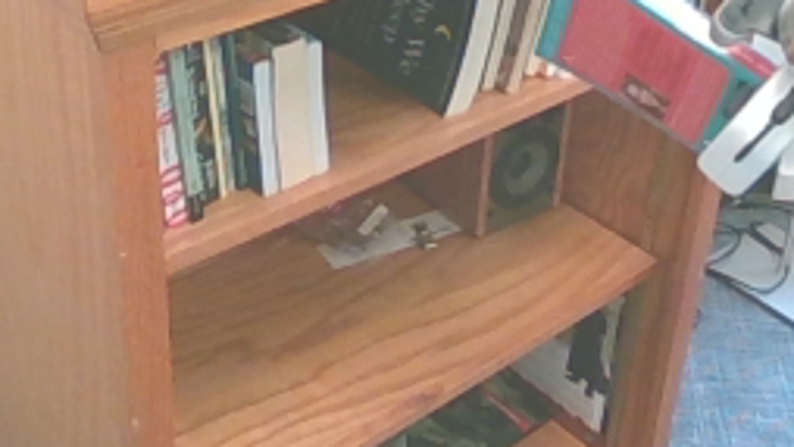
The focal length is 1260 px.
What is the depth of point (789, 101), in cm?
75.7
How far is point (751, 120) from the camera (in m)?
0.771
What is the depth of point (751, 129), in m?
0.771
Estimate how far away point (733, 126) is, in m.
0.777
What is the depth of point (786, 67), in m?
0.785
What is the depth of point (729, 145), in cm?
78.5
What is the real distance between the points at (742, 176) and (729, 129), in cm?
3.6
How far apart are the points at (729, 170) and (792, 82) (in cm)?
6.7
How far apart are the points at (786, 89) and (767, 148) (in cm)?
4.0
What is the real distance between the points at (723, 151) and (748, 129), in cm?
2.8
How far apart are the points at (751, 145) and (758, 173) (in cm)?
3.6
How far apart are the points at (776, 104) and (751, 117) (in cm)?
1.8
